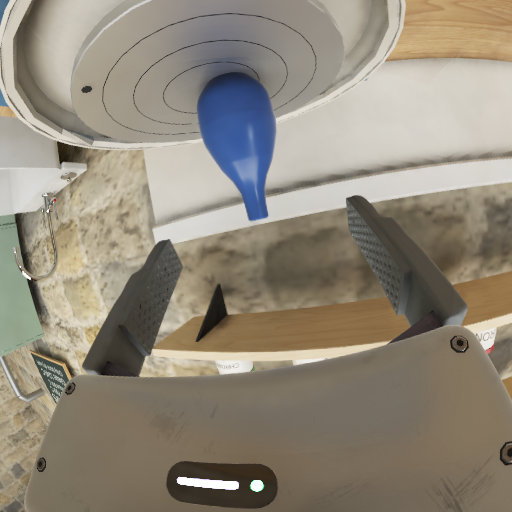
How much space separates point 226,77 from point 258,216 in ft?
0.44

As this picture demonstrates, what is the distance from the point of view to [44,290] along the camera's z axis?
1.13m

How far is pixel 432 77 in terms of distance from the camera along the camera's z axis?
15.21 inches

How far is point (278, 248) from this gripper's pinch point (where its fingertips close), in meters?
0.49

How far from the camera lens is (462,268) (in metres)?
0.49

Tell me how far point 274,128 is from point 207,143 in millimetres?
63

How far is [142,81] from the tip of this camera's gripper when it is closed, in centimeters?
17.3

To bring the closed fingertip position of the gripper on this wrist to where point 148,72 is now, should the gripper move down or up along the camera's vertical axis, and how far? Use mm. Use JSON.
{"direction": "up", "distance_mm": 140}

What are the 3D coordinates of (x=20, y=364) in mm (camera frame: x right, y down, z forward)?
(-2757, 1270, 1858)

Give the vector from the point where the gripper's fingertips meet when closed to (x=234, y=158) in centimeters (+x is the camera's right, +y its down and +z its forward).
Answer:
(-2.0, -7.1, 6.1)

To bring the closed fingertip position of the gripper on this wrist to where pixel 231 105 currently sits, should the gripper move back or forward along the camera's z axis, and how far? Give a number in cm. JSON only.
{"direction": "forward", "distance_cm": 4.2}

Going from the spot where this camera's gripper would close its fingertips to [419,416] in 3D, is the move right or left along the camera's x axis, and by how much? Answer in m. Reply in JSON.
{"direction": "right", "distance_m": 0.025}

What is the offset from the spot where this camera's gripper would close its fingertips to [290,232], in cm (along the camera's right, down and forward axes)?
(8.4, -4.5, 47.6)

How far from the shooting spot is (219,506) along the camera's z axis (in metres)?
0.03

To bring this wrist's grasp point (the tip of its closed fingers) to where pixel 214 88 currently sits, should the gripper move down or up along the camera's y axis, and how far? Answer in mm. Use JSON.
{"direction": "up", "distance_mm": 135}

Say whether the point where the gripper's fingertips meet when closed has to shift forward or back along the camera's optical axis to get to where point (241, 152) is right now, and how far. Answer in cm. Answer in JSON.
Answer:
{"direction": "forward", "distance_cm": 5.7}

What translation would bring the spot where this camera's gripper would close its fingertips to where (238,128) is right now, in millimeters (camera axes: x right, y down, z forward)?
(-16, -94, 47)

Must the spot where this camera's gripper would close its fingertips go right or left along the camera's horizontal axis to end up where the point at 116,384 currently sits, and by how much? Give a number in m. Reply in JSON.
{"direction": "left", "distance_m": 0.036}

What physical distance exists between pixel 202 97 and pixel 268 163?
89 mm

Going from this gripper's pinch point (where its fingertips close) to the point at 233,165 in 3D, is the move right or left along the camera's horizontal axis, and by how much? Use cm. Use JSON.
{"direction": "left", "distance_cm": 2.1}
